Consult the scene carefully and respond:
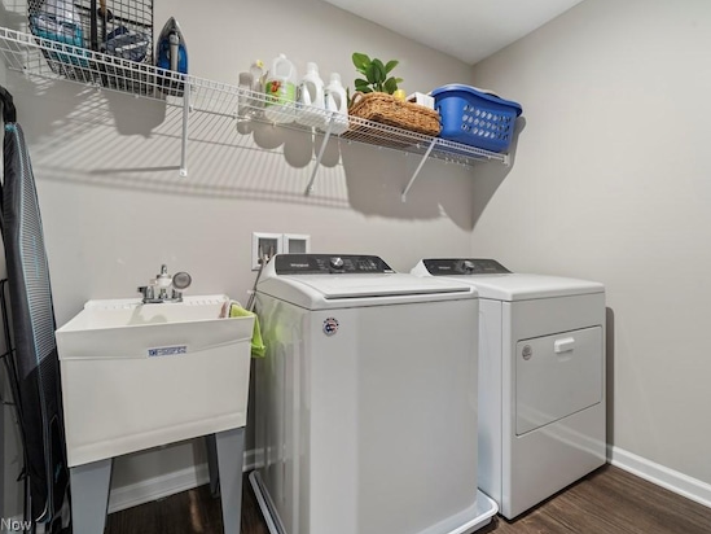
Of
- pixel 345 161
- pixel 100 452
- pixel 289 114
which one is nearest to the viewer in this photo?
pixel 100 452

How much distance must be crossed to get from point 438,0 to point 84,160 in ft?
6.06

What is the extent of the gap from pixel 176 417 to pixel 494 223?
204cm

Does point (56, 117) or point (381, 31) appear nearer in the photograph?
point (56, 117)

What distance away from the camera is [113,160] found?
1.49 meters

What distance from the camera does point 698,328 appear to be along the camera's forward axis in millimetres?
1437

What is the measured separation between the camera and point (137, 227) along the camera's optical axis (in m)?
1.52

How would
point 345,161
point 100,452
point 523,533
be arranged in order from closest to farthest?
point 100,452 < point 523,533 < point 345,161

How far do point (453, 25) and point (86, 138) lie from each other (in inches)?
77.5

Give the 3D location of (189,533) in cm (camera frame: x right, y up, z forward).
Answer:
(-60, -98, 137)

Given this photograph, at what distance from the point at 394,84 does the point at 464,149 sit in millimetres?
551

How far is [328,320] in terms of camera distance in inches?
40.2

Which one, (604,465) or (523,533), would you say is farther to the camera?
(604,465)

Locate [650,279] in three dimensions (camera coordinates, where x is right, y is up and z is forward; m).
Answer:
(1.36, -0.06, 1.58)

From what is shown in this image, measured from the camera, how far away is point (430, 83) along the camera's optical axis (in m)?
2.31

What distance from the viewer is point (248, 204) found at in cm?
173

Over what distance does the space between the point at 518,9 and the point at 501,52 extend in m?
0.38

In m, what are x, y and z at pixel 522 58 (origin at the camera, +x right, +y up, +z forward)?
(1.04, 1.29, 2.16)

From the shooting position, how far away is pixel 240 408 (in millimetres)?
1201

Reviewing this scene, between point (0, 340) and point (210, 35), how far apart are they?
144 centimetres

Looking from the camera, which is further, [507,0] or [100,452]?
[507,0]

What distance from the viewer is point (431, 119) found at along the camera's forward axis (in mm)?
1818

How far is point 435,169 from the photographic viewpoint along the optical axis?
232 centimetres
